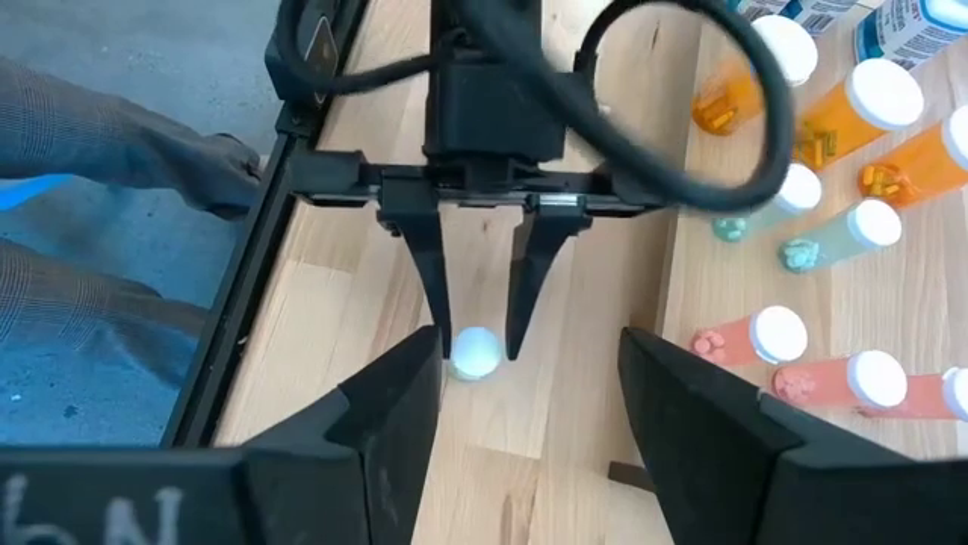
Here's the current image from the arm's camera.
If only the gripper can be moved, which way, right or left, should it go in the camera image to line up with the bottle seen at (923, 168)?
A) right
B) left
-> A
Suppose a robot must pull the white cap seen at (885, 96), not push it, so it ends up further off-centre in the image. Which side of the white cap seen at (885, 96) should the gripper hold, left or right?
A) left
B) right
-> B
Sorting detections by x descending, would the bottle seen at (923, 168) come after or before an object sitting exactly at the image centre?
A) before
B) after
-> A
